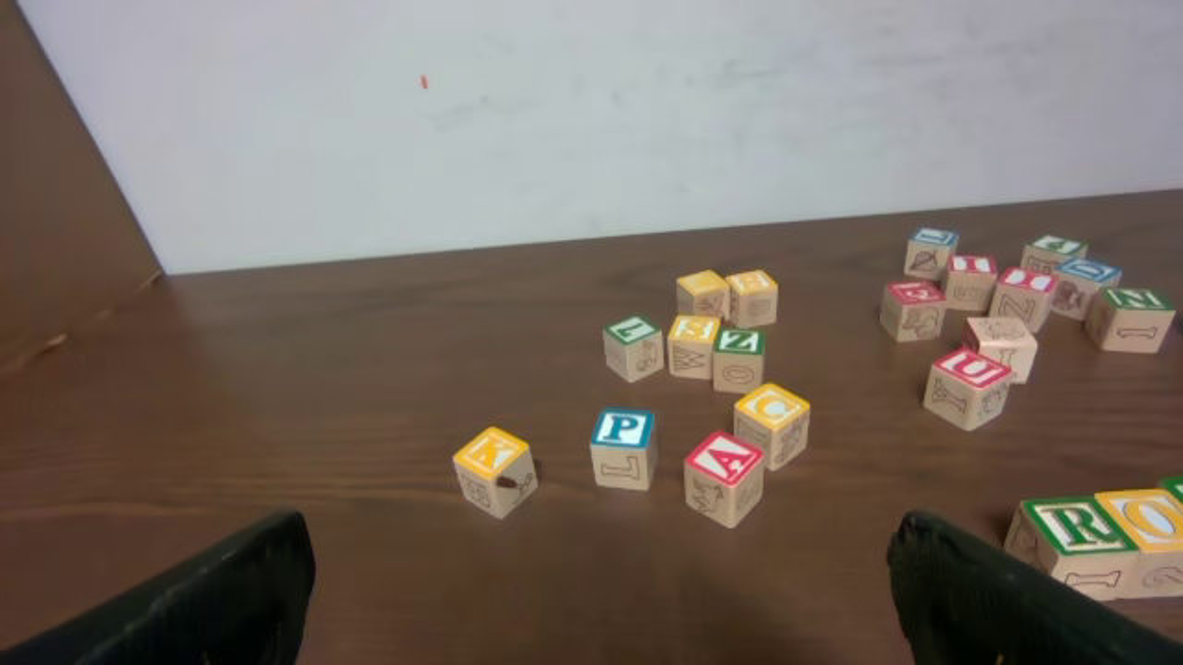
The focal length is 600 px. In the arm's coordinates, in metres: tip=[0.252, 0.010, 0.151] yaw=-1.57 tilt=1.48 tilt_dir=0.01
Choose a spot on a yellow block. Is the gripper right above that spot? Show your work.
Yellow block: pixel (494, 470)
Where the gripper would land: below the image
Offset right in the image: about -0.064 m
Offset up in the image: about 0.160 m
Image right, in the arm's axes = (cos(yaw), sin(yaw)) = (cos(-1.57), sin(-1.57)) = (0.001, -1.000)
Image up, in the arm's axes = (-sin(yaw), cos(yaw)) = (1.000, 0.001)
Move = offset right * image right + offset up * image up = -0.064 * (0.001, -1.000) + 0.160 * (1.000, 0.001) = (0.160, 0.064) m
New position = tip + move = (0.252, 0.010) + (0.160, 0.064) = (0.412, 0.074) m
Distance to move = sqrt(0.160^2 + 0.064^2) = 0.172 m
Lined up (within 0.02 m)? 0.172 >= 0.02, so no
